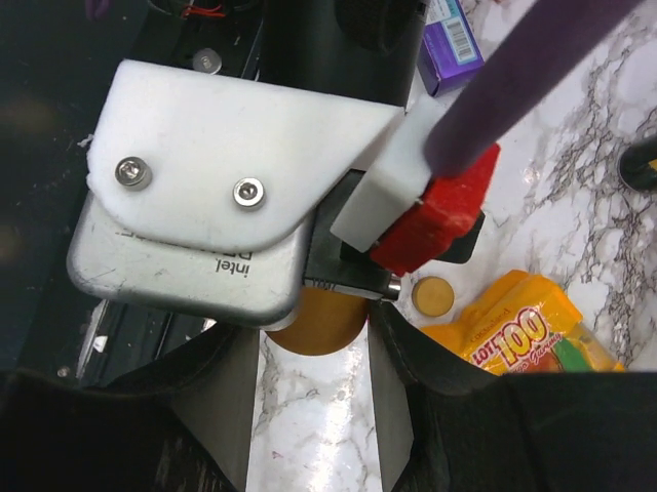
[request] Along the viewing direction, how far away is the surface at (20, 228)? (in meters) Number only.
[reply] 0.397
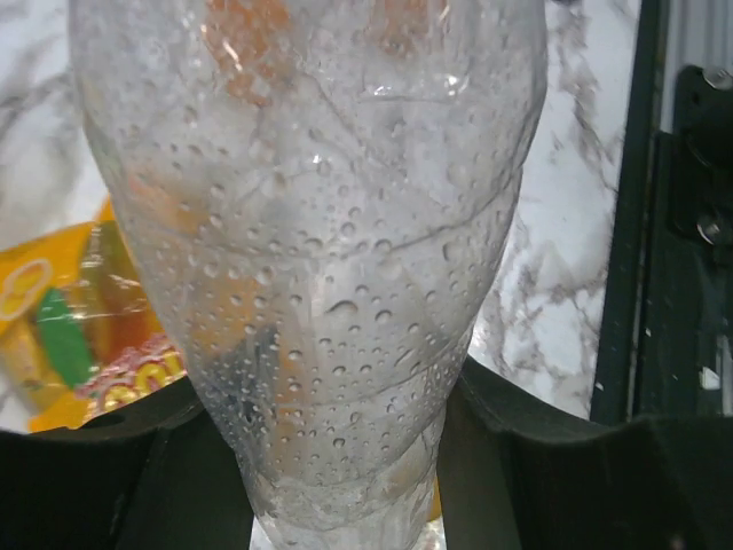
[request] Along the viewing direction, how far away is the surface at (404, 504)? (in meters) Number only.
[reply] 0.112
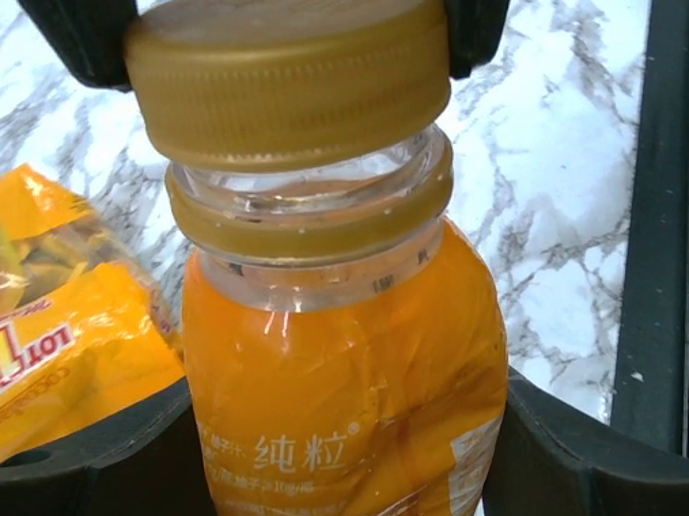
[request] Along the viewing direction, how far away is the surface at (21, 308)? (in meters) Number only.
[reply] 0.255
